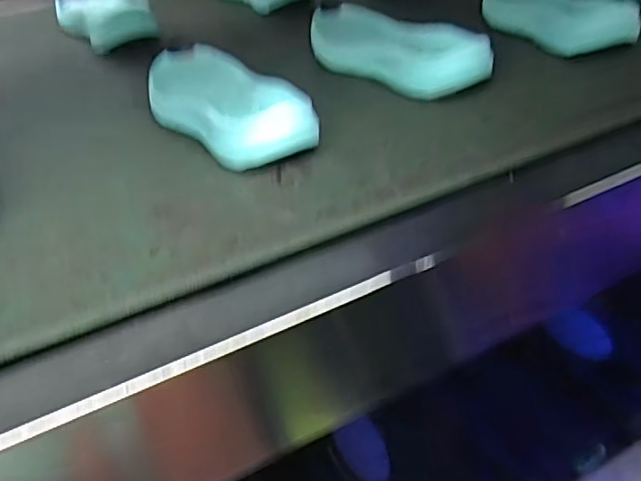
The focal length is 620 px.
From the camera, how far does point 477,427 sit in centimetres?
76.3

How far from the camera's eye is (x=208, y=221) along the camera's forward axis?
0.383 m

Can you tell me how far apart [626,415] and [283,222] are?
26.19 inches

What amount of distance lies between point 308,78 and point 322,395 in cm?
38.0

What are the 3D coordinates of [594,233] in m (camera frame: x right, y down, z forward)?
(0.391, -0.010, 0.912)

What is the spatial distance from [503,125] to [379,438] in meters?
0.444

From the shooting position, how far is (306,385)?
73.1cm

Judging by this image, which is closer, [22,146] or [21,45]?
[22,146]

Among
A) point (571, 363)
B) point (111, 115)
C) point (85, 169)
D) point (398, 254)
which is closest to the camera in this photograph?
point (398, 254)

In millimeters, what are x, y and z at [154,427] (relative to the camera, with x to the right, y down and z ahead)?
(-165, 185, 601)

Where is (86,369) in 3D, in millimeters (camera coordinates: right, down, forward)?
(-107, 59, 277)

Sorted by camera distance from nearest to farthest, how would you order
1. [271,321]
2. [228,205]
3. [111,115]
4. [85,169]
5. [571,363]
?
[271,321]
[228,205]
[85,169]
[111,115]
[571,363]

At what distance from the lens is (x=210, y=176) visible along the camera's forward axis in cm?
43.3

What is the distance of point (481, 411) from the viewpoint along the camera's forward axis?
2.523 ft

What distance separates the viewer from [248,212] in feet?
1.283

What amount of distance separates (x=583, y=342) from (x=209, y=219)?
70.9 cm

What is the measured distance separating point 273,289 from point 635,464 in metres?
0.635

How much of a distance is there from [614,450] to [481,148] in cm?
53.8

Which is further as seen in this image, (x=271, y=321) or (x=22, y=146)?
(x=22, y=146)

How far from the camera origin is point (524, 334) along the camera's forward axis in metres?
0.811

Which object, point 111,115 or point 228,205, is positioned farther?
point 111,115

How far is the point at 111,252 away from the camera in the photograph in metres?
0.356

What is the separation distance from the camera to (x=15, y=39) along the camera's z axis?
72.1cm
